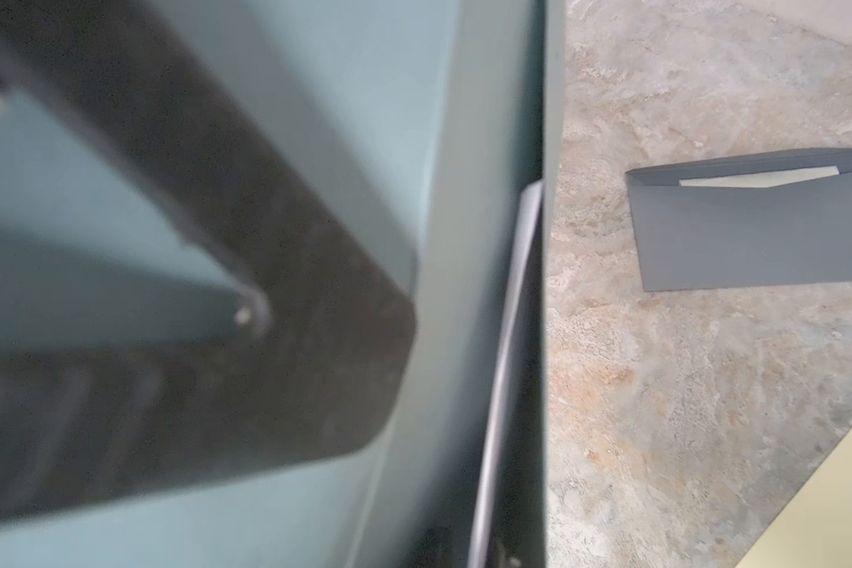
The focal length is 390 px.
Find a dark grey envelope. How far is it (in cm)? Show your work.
Pixel: (827, 229)
Edge pixels: (779, 151), (787, 283)
Apparent size = √((787 − 779)² + (283 − 151)²) = 132 px
Real size ≈ 11.3 cm
Distance = focal length × real size ÷ apparent size = 390 × 11.3 ÷ 132 = 33.4 cm
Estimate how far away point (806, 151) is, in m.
0.338
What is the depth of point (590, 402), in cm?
30.4
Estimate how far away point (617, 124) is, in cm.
38.1
